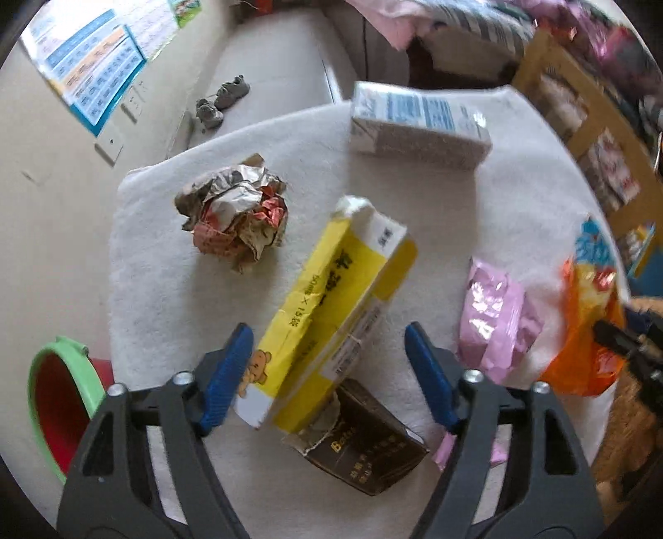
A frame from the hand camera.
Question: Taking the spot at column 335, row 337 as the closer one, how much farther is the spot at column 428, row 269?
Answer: 0.056 m

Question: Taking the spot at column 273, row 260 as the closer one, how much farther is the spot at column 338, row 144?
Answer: 0.027 m

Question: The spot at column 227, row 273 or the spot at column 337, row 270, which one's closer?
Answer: the spot at column 337, row 270

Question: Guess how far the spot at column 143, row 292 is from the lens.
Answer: 0.164 m

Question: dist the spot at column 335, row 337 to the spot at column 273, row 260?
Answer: 0.081 m

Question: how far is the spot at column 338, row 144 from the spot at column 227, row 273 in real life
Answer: 0.133 m

